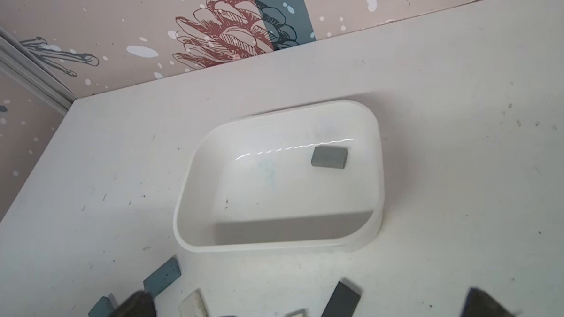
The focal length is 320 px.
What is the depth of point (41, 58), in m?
0.680
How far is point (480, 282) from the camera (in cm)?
29.7
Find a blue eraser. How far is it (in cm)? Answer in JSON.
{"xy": [166, 275], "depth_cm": 39.8}
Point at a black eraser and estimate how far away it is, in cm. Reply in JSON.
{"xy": [344, 300], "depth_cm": 31.7}
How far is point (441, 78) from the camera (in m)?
0.441
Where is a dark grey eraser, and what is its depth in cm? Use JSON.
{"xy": [328, 156], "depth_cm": 41.7}
